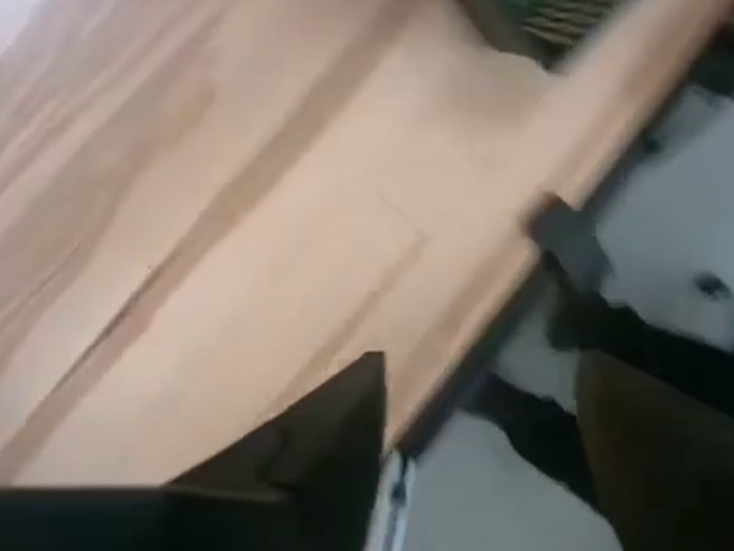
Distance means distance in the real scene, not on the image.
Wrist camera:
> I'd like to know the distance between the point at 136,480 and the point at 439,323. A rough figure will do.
158 millimetres
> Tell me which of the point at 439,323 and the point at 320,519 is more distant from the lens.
the point at 439,323
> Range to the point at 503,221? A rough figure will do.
286 millimetres
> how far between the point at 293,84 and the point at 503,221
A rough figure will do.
125 millimetres
